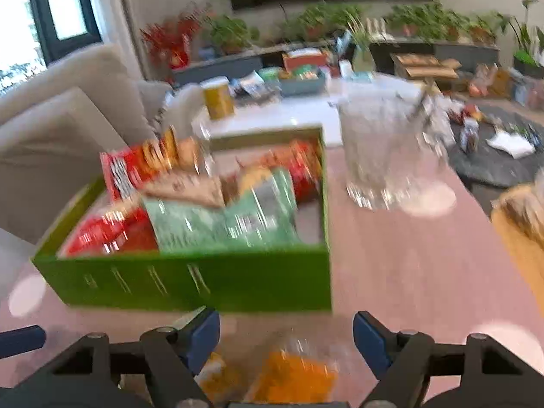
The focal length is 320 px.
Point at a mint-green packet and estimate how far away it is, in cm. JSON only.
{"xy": [260, 219], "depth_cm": 22.6}
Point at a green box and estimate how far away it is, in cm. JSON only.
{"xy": [281, 279], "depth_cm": 21.0}
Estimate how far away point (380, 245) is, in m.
0.283
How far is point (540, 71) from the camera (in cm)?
163.2
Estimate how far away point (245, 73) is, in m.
2.167
